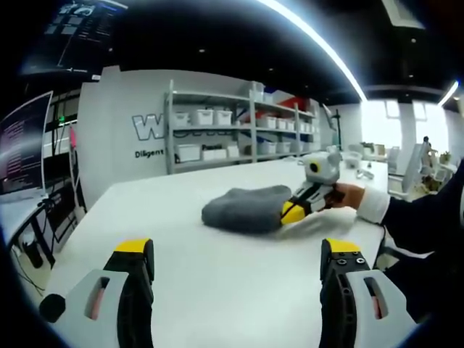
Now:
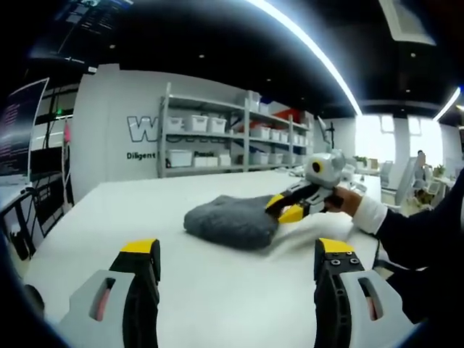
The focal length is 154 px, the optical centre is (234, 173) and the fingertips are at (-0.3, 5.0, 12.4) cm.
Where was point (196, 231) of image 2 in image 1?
[213, 223]
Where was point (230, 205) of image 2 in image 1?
[241, 197]
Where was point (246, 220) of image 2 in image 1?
[257, 210]
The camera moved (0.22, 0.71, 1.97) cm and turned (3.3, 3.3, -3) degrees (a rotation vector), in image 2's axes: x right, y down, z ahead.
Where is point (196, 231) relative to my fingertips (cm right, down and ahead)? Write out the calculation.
Match in image 1: (213, 223)
Lens distortion: small
With the camera's turn undone = (213, 223) rotated by (-3.3, -3.3, 3) degrees = (200, 232)
Disparity in x = 200 - 196 = 4 px, too small to triangulate
Depth by eye: about 29.9 cm
Right of the camera: about -7.9 cm
Down from the camera: about 12.2 cm
Offset = (right, down, depth) - fingertips = (-7.9, 12.2, 29.9) - (-0.3, 5.0, 12.4) = (-7.6, 7.2, 17.5) cm
Would closing now pinch that exact spot? no
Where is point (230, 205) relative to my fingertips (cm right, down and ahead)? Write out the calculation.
Match in image 1: (241, 197)
Lens distortion: small
With the camera's turn undone = (241, 197) rotated by (-3.3, -3.3, 3) degrees = (231, 206)
Disparity in x = 231 - 230 = 1 px, too small to triangulate
Depth by eye: about 38.2 cm
Right of the camera: about -1.1 cm
Down from the camera: about 8.1 cm
Offset = (right, down, depth) - fingertips = (-1.1, 8.1, 38.2) - (-0.3, 5.0, 12.4) = (-0.8, 3.1, 25.8) cm
Would closing now pinch that exact spot? no
